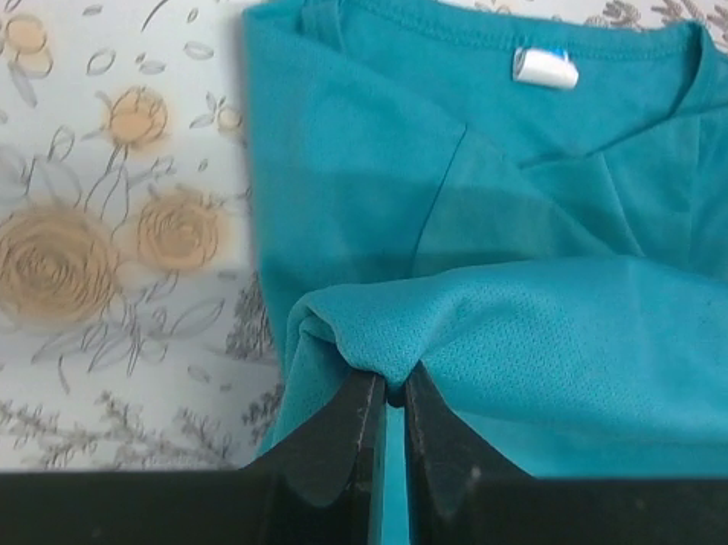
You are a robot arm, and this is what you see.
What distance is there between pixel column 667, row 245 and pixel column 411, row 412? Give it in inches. Somewhere around 8.4 in.
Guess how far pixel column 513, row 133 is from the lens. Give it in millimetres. 244 mm.
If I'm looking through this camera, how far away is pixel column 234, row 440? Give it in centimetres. 22.6 cm or so.
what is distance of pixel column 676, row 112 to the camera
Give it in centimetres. I'd say 26.4 cm.
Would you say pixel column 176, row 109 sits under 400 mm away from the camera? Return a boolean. true
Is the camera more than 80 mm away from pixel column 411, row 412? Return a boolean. true
